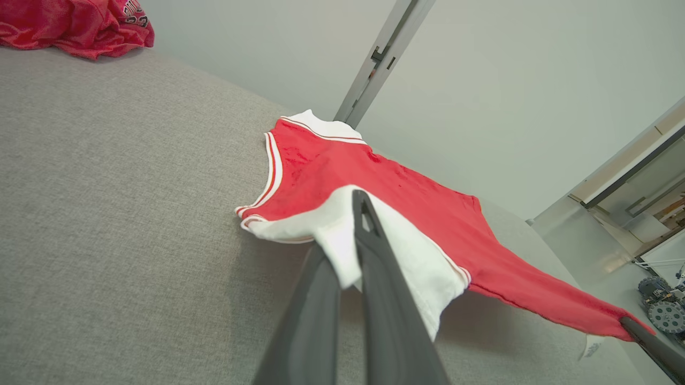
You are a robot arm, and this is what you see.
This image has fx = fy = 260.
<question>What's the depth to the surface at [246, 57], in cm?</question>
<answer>Approx. 66.7 cm</answer>
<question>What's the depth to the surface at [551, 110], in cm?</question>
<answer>Approx. 83.0 cm</answer>
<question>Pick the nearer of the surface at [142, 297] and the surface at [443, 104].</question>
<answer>The surface at [142, 297]</answer>
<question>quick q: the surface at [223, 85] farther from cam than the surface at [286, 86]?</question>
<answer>No</answer>
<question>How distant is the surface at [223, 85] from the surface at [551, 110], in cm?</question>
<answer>Approx. 97.3 cm</answer>
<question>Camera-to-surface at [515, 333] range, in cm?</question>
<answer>Approx. 31.7 cm</answer>
